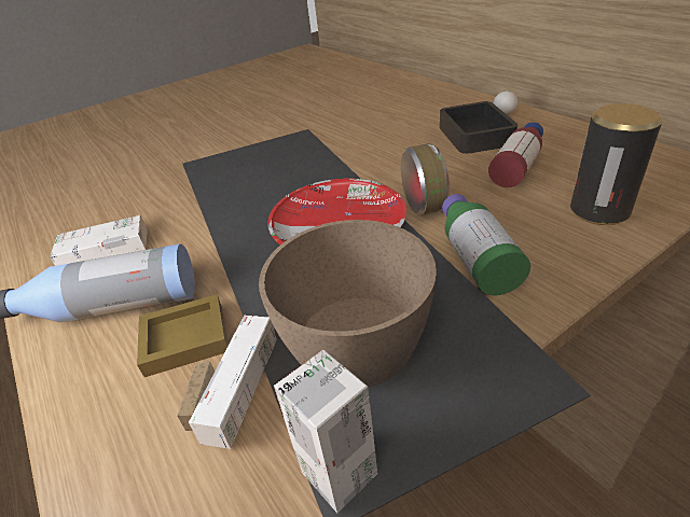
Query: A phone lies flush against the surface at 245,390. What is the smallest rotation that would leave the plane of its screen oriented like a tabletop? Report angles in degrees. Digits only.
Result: 90
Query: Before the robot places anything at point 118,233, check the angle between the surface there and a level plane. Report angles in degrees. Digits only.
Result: 0
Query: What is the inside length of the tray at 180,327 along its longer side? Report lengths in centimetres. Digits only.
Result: 6.2
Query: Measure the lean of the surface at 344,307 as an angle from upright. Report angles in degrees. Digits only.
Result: 90
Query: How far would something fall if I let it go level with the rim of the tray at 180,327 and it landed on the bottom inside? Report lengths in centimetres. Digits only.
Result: 0.9
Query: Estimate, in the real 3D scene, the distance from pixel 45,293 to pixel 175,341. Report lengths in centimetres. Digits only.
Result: 14.1
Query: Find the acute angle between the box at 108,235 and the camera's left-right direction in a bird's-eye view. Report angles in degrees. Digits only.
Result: 17
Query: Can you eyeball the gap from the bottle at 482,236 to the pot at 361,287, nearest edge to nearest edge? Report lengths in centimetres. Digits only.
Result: 6.4
